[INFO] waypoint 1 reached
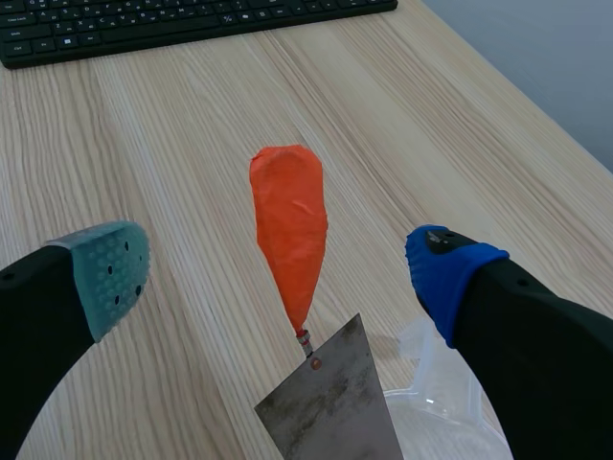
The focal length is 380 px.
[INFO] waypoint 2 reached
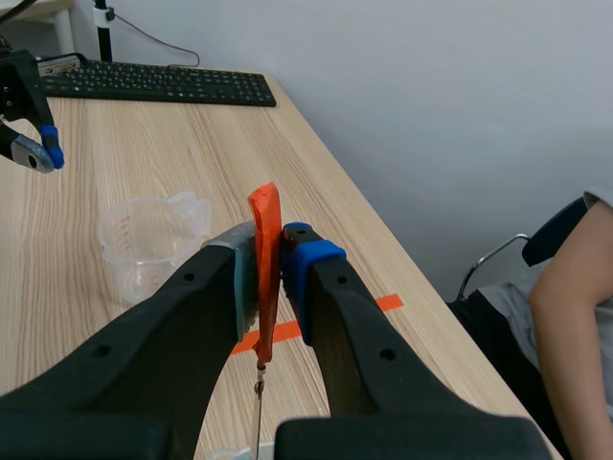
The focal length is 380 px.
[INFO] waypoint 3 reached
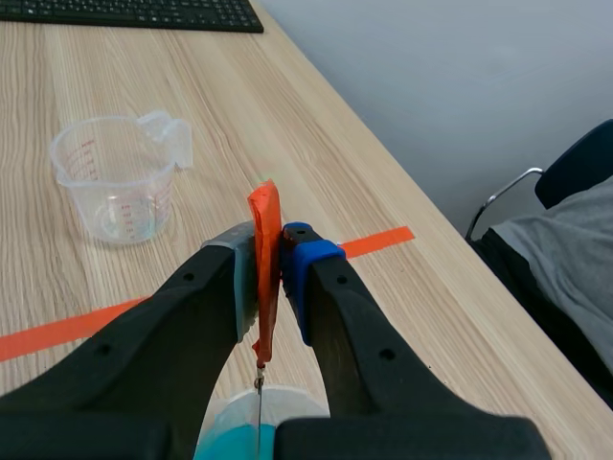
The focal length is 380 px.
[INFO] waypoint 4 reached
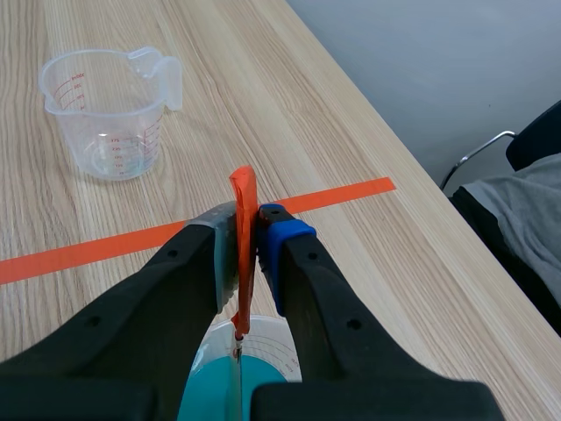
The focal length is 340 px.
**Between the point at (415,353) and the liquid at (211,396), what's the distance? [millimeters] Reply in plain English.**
A string stretched from the point at (415,353) to the liquid at (211,396) would measure 181 mm.

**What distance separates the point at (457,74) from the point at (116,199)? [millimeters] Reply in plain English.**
Going straight from the point at (457,74) to the point at (116,199) covers 773 mm.

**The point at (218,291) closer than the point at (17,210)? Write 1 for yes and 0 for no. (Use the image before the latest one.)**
1

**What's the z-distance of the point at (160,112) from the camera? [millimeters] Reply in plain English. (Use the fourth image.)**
The camera depth at the point at (160,112) is 286 mm.

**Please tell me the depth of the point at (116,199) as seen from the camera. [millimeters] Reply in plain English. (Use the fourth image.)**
The range from the camera to the point at (116,199) is 313 mm.

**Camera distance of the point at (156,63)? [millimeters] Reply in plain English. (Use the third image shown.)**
The camera's distance to the point at (156,63) comes out to 553 mm.

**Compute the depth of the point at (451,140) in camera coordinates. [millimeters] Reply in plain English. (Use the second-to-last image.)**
The point at (451,140) has a depth from the camera of 881 mm.

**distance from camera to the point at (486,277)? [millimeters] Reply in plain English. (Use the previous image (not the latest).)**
The photo places the point at (486,277) at a depth of 425 mm.

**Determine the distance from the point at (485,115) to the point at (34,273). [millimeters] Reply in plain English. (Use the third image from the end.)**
The estimated distance from the point at (34,273) to the point at (485,115) is 832 mm.

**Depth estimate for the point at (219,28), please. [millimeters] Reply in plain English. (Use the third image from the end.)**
The camera depth at the point at (219,28) is 861 mm.

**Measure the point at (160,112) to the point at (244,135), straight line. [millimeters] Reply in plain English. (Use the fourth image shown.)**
The segment joining the point at (160,112) and the point at (244,135) has a length of 131 mm.

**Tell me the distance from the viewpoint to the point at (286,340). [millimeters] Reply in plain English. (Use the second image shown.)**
The camera's distance to the point at (286,340) comes out to 414 mm.

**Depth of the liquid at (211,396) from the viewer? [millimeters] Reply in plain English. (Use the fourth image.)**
Measured from the camera, the liquid at (211,396) is 213 mm away.

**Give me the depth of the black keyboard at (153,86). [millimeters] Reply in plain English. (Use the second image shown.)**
Relative to the camera, the black keyboard at (153,86) sits at a depth of 697 mm.

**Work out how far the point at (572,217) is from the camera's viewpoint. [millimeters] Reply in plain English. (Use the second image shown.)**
The camera's distance to the point at (572,217) comes out to 758 mm.

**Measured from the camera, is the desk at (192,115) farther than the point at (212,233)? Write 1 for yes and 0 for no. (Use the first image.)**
1

